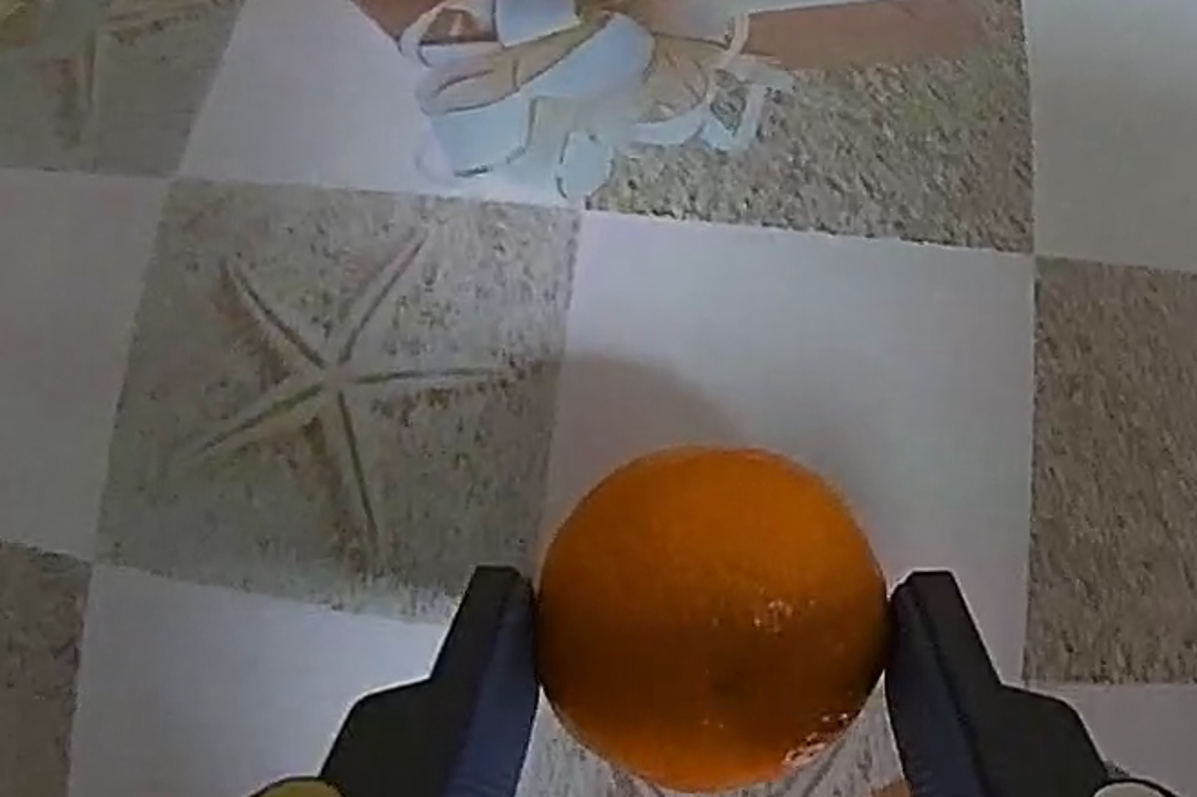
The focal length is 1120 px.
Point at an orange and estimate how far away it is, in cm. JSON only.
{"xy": [714, 618], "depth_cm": 10.9}
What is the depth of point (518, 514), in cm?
14.9
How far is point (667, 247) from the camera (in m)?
0.16
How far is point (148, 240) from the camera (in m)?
0.16
